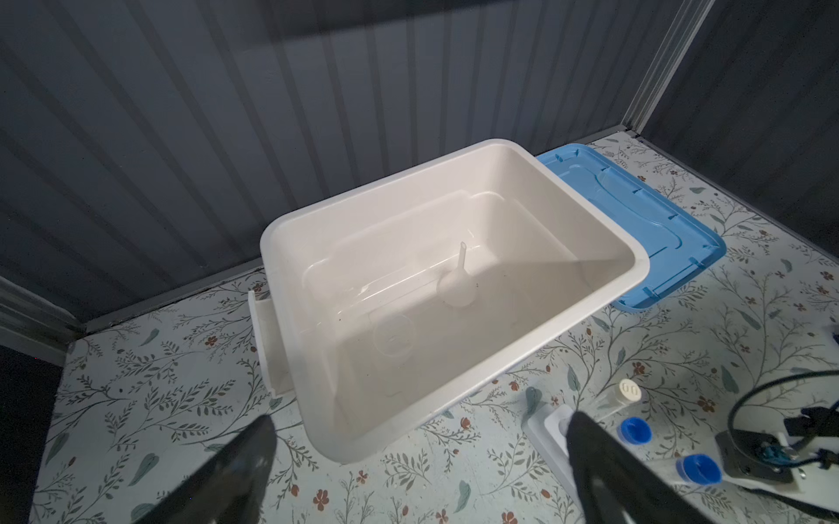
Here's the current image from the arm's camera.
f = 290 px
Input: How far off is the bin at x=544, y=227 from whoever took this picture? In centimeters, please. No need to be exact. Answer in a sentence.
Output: Along the camera's viewing axis, the bin at x=544, y=227 is 37cm out.
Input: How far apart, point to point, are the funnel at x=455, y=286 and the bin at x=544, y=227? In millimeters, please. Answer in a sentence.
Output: The funnel at x=455, y=286 and the bin at x=544, y=227 sit about 154mm from each other.
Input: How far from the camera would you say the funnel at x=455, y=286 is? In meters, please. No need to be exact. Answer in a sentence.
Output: The funnel at x=455, y=286 has a depth from the camera of 0.46m.
